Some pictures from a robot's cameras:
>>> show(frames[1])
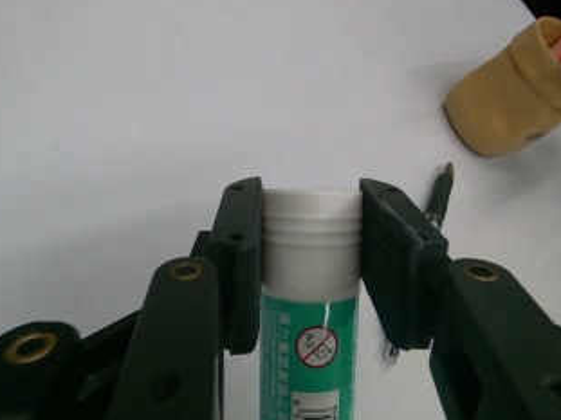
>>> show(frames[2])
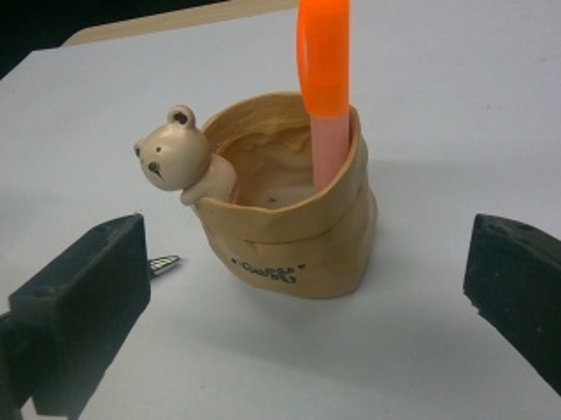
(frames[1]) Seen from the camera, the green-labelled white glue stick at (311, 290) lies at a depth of 3.2in.
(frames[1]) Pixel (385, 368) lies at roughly 7.4in from the camera.
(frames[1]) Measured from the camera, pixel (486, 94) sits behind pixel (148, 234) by 4.0in.
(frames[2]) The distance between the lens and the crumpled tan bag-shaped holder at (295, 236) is 5.6in.
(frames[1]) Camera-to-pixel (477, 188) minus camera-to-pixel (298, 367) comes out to 7.8in.
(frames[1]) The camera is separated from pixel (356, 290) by 3.4in.
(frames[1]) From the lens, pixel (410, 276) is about 2.9in away.
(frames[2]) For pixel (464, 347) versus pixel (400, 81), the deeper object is pixel (400, 81).
